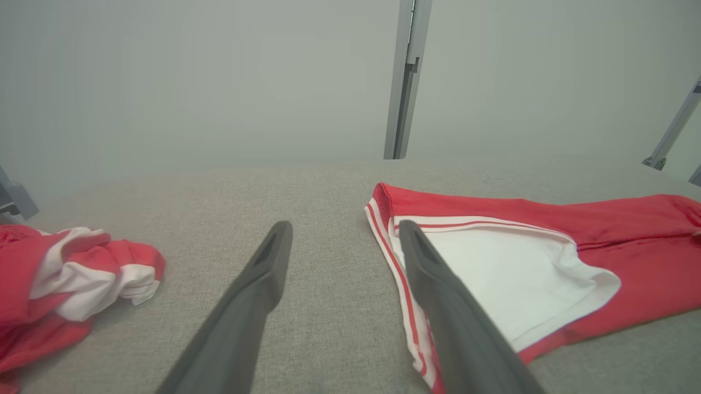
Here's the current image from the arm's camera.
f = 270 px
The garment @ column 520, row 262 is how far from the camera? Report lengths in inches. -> 8.8 in.
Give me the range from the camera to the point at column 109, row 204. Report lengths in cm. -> 31.3 cm.
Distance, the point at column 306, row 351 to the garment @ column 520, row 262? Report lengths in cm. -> 18.4 cm.
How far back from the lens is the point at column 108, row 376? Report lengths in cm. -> 15.4 cm.
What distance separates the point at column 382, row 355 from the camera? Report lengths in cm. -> 17.1 cm.
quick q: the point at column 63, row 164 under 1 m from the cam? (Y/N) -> Y.
